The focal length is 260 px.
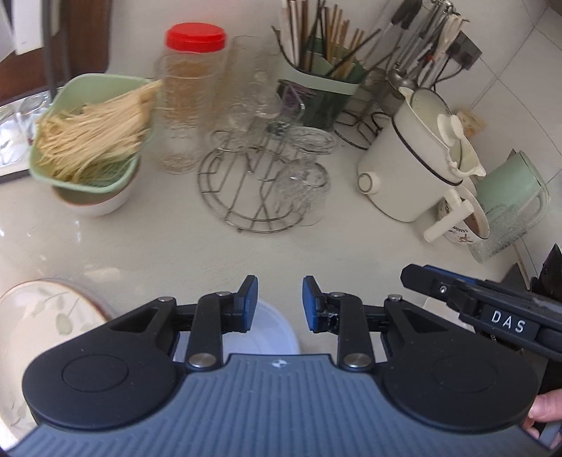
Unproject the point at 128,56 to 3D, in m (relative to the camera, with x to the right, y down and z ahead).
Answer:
(-0.248, -0.269, 0.312)

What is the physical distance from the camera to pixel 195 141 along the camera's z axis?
13.18 inches

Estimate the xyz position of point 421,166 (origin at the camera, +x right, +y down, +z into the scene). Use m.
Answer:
(0.213, -0.085, 0.353)

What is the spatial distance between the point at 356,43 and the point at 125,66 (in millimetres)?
370

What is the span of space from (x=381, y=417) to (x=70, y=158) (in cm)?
29.6

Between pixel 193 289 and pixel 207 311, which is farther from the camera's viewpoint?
pixel 193 289

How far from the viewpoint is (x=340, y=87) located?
1.327ft

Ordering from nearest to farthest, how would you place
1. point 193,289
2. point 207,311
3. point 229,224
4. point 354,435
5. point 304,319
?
point 354,435
point 207,311
point 193,289
point 304,319
point 229,224

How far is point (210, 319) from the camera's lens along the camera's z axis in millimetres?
81

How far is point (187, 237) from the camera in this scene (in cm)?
30.9

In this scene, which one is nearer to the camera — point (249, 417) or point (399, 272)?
point (249, 417)

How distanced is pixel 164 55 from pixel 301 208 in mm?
307

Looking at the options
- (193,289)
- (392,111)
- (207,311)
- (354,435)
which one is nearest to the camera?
(354,435)

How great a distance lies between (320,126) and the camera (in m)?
0.491

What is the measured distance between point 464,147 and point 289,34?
380 millimetres

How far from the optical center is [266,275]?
1.047 ft

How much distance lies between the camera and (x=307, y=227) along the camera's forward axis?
1.255ft

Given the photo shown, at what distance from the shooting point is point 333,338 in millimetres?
304

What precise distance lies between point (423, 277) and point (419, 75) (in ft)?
1.520

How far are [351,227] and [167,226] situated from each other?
275 mm

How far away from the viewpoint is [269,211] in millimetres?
371

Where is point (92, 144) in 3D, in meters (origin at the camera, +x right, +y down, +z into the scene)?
(-0.176, -0.073, 0.193)

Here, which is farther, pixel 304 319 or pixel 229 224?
pixel 229 224
